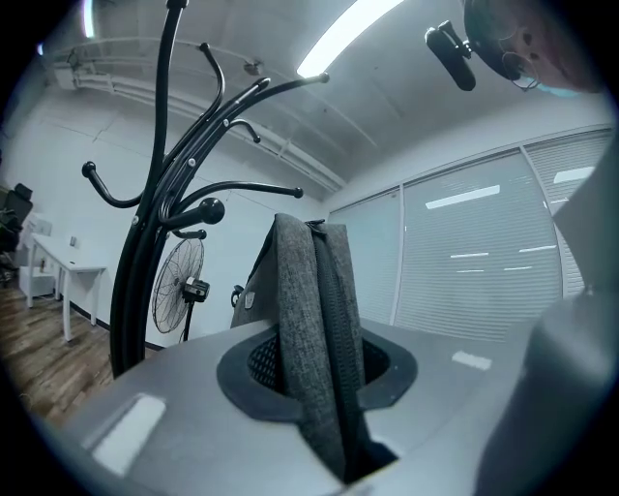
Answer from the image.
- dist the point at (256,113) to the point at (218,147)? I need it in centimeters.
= 68.8
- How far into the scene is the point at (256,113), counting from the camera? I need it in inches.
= 58.7
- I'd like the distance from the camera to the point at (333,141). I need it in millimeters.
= 1826
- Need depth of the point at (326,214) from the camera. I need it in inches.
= 81.1
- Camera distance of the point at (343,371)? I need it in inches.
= 2.6
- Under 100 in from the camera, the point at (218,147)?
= Yes.
